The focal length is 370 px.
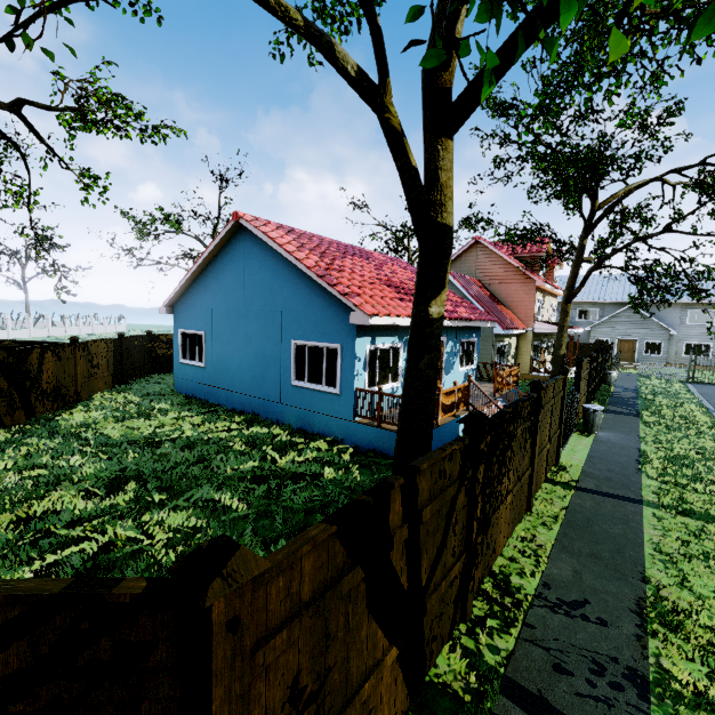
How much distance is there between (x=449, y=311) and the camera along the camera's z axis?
14132 mm

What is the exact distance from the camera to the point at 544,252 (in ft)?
76.3

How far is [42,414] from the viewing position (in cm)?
1202

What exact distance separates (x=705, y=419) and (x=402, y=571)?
19.1m

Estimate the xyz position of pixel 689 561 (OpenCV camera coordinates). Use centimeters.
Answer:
(543, 333, 595)

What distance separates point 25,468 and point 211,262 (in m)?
8.45

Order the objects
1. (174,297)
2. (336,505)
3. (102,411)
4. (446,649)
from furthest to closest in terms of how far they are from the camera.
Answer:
(174,297)
(102,411)
(336,505)
(446,649)

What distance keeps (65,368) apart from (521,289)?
79.7 ft

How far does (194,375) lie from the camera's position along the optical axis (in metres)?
15.1

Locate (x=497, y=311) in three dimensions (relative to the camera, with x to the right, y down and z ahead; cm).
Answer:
(837, -278, 2171)

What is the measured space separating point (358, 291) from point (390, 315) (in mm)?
1148

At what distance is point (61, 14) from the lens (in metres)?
5.53

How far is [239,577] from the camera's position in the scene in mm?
1619

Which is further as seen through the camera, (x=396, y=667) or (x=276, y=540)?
(x=276, y=540)

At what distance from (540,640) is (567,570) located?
162 cm

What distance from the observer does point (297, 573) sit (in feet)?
6.83

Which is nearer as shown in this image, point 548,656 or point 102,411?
point 548,656

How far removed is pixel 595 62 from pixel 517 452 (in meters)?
7.04

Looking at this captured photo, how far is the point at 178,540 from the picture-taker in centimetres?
581

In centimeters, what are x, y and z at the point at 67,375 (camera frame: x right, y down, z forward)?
(-1037, 63, 1322)

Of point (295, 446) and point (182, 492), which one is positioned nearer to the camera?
point (182, 492)

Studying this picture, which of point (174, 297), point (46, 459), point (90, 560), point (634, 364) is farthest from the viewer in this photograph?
point (634, 364)

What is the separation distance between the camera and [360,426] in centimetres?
1004
